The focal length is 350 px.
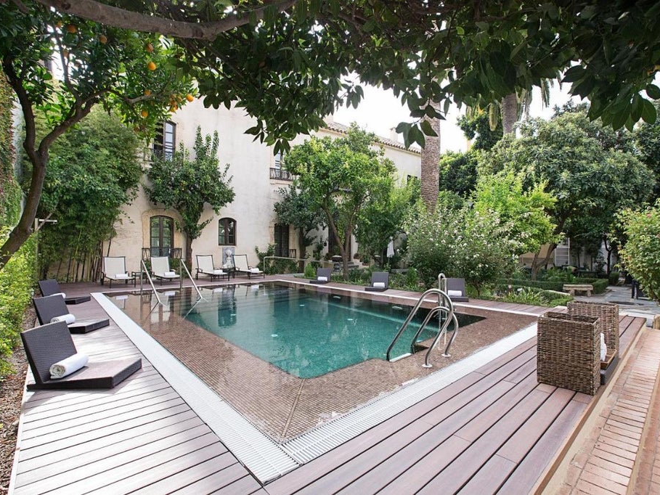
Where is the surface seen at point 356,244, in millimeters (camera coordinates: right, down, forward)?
(1551, -141, 20198)

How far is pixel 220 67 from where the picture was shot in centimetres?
262

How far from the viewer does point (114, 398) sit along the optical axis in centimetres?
327

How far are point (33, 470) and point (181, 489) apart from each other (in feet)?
3.31

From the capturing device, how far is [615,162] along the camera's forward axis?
13.3 metres

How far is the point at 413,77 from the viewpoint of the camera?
87.3 inches

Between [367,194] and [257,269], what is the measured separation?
19.0 ft

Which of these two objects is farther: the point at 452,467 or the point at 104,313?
the point at 104,313

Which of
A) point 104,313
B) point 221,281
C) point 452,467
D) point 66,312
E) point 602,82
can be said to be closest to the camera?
point 602,82

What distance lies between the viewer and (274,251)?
1729 centimetres

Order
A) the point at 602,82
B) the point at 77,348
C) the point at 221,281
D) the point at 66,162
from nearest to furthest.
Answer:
the point at 602,82
the point at 77,348
the point at 66,162
the point at 221,281

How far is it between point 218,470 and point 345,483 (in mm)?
805

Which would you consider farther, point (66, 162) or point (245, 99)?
point (66, 162)

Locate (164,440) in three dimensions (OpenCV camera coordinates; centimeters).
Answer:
(-119, 138, 257)

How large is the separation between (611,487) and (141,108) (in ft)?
19.1

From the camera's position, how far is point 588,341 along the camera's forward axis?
306 centimetres

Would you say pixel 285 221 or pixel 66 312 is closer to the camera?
pixel 66 312

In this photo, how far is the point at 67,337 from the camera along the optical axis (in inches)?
152

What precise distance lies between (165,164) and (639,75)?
48.8ft

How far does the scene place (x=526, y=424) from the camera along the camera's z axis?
8.55 ft

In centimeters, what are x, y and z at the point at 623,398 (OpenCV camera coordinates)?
(270, 139, 317)

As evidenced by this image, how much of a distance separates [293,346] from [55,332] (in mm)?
3268

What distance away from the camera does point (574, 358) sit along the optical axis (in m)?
3.14
